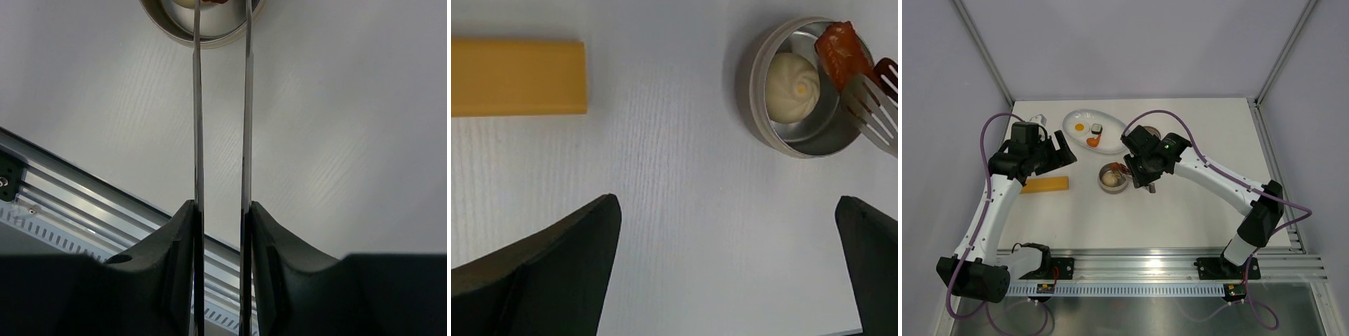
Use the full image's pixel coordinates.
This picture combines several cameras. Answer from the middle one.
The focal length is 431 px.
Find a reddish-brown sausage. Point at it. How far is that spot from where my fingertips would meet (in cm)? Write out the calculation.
Where the fingertips would meet: pixel (731, 205), depth ≈ 14.9 cm
Reddish-brown sausage: pixel (843, 55), depth ≈ 32.7 cm
Forward = object depth − fingertip depth = 32.7 − 14.9 = 17.8 cm
Right of the fingertips ≈ 8.3 cm
Down from the fingertips ≈ -9.1 cm
Distance = √(forward² + right² + down²) = √(17.8² + 8.3² + (-9.1)²) = 21.6 cm
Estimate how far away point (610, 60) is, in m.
0.33
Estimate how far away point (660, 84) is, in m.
0.35
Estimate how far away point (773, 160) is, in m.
0.40
